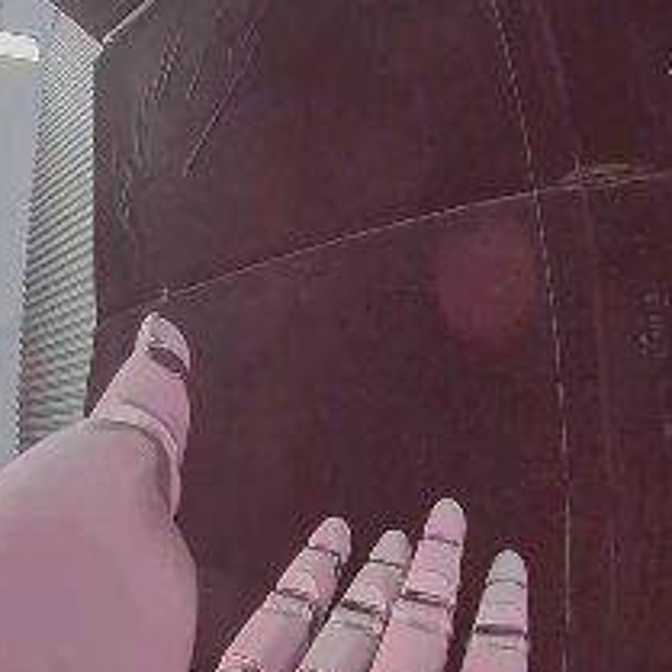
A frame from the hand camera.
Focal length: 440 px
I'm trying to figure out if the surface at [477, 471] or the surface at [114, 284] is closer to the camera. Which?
The surface at [477, 471].
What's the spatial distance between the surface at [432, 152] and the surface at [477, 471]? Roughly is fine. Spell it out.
Four hundred twelve millimetres.
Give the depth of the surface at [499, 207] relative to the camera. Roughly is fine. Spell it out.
Six hundred seventy-six millimetres.
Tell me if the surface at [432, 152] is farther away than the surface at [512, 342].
Yes.
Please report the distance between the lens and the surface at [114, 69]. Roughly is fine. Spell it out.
One thousand one hundred forty-nine millimetres.
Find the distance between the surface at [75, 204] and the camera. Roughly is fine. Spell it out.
One thousand one hundred sixty-two millimetres.
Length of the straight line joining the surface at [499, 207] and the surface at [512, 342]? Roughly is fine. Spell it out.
One hundred sixty-seven millimetres.
